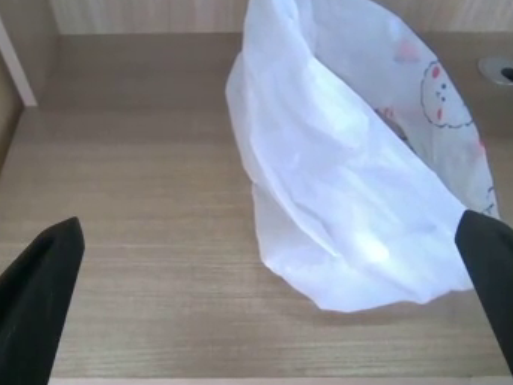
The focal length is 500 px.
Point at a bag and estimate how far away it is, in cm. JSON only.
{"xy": [363, 200], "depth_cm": 38.3}
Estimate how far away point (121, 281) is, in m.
0.441
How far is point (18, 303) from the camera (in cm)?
9.7
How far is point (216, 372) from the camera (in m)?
0.397
